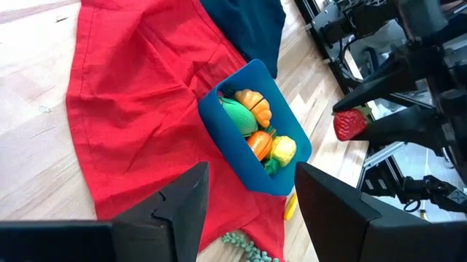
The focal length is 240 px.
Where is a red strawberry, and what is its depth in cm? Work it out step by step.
Position in the image: (349, 119)
Edges: (334, 128), (366, 120)
Span in the image = √((366 - 334)² + (128 - 120)²) = 33 px
True span ≈ 3.2 cm
Distance = focal length × true span / span in the image = 240 × 3.2 / 33 = 23.3 cm
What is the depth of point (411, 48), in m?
0.20
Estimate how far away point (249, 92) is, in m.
0.38
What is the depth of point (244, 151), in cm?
32.4
